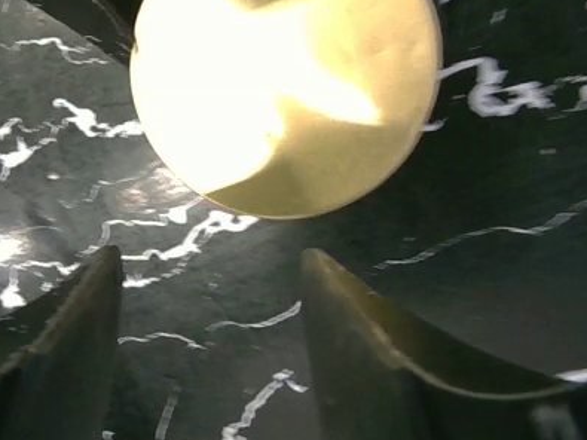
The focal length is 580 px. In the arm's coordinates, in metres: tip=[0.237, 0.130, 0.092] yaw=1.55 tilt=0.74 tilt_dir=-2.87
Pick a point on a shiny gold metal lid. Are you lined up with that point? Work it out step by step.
Shiny gold metal lid: at (289, 51)
Going straight down, the gripper lands at: (268, 199)
Gap right in the image ≈ 0.018 m
Gap up in the image ≈ 0.052 m
Image right, in the arm's axes = (cos(yaw), sin(yaw)) = (cos(1.55), sin(1.55)) = (0.021, 1.000)
Image up, in the arm's axes = (-sin(yaw), cos(yaw)) = (-1.000, 0.021)
Move = gap right * image right + gap up * image up = 0.018 * (0.021, 1.000) + 0.052 * (-1.000, 0.021) = (-0.052, 0.019) m
Target = tip + move = (0.237, 0.130) + (-0.052, 0.019) = (0.185, 0.149) m
Length of the move = sqrt((-0.052)^2 + 0.019^2) = 0.055 m
Lined up (within 0.02 m)? 0.055 >= 0.02, so no
